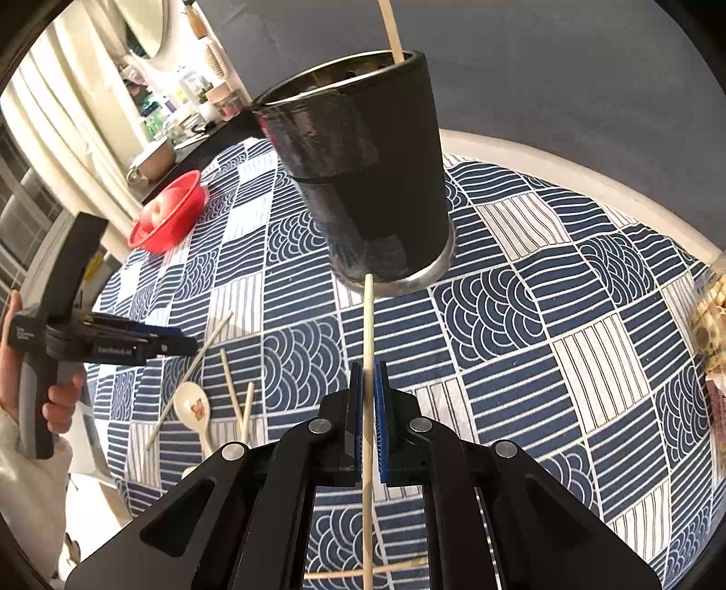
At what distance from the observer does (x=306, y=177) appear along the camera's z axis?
0.466 ft

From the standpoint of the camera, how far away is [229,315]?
0.259m

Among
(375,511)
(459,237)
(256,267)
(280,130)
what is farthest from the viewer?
(256,267)

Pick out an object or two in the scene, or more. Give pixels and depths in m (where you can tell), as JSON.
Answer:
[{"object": "pale wooden chopstick", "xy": [367, 363]}, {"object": "small printed motif", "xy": [193, 406], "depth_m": 0.207}]

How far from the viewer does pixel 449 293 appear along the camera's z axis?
0.207 metres

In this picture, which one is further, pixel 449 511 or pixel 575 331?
pixel 575 331

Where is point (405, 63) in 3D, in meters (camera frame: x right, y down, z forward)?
(0.020, -0.113, 0.096)

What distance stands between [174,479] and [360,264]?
0.872 feet

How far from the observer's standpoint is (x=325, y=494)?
0.506 feet

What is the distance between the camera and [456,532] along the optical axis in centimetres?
4.1

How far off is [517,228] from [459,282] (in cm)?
8.4

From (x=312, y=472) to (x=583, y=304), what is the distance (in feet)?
0.707

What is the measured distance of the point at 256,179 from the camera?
40.0 centimetres

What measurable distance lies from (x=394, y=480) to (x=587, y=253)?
9.56 inches

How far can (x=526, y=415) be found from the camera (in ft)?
0.480

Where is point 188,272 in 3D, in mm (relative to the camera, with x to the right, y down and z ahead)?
(-231, -40, 320)

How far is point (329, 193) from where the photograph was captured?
0.484ft
